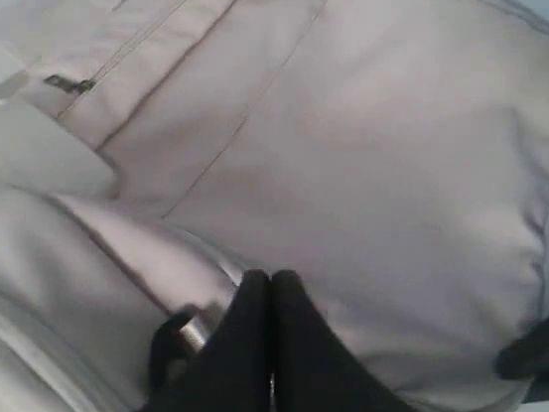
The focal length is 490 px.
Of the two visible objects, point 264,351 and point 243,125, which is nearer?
point 264,351

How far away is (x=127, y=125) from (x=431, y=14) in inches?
9.06

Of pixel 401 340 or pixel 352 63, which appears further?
pixel 352 63

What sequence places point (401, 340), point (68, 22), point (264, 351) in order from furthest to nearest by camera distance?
point (68, 22)
point (401, 340)
point (264, 351)

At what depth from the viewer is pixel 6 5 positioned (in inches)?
16.86

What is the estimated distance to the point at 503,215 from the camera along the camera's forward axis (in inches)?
12.28

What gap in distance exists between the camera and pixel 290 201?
314 millimetres

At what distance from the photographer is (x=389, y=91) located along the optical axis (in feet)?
1.152

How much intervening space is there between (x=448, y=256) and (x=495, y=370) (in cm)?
7.4

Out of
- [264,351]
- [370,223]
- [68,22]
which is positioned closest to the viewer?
[264,351]

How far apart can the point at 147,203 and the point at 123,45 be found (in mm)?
123

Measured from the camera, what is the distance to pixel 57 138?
0.296 meters

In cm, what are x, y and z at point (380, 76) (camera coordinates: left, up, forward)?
(-7.7, 9.4, 35.3)

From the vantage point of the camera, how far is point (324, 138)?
341mm

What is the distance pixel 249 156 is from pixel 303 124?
0.048 metres

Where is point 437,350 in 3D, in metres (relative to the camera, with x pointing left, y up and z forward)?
(-0.082, -0.073, 0.255)

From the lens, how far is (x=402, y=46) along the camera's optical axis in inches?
13.90

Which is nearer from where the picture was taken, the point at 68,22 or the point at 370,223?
the point at 370,223

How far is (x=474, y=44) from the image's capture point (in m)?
0.350

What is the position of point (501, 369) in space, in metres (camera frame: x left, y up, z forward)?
(-0.108, -0.077, 0.242)

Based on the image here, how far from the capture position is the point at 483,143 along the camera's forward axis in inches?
13.26

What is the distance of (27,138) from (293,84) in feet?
0.592

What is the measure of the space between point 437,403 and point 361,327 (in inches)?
1.85
